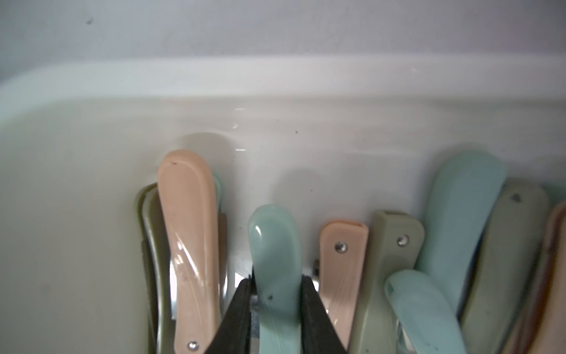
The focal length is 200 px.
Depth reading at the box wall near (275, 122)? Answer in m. About 0.095 m from the camera.
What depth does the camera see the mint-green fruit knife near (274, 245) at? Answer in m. 0.085 m or so.
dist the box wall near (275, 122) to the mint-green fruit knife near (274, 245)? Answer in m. Roughly 0.052 m.
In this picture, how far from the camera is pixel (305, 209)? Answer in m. The camera is 0.101 m from pixel (305, 209).
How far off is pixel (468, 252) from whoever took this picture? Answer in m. Close to 0.088 m.
